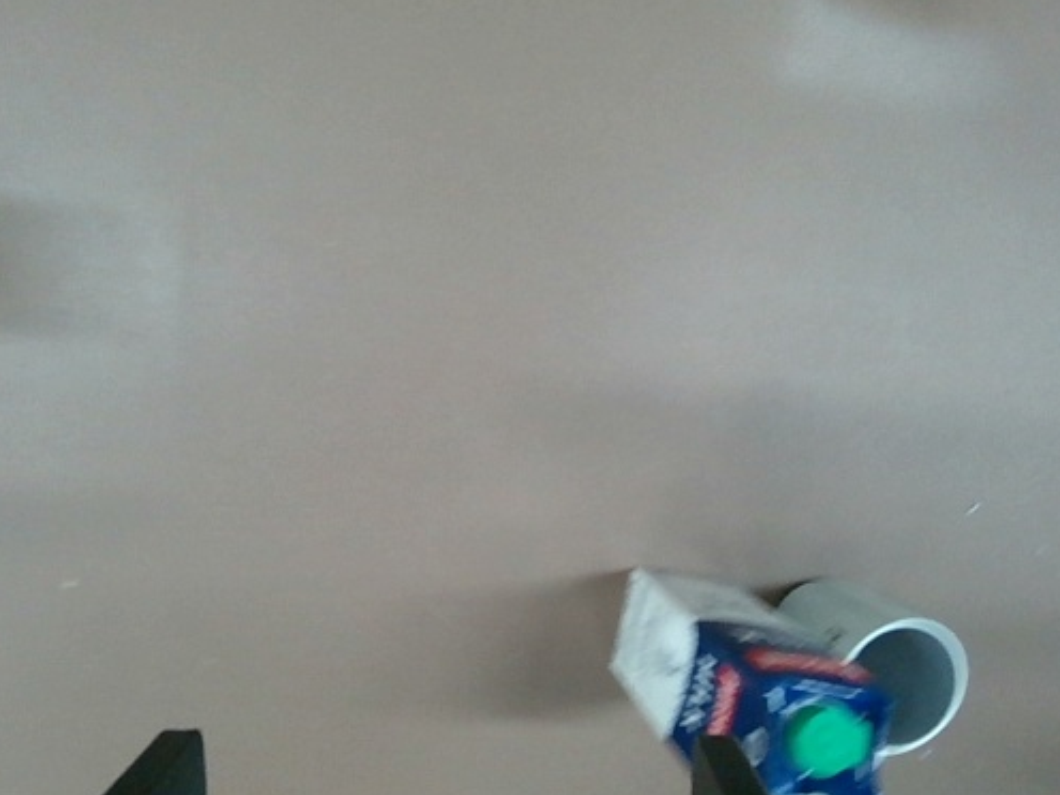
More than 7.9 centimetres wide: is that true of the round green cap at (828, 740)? nope
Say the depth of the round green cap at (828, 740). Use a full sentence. Measured from the camera, the round green cap at (828, 740) is 36.2 centimetres away.
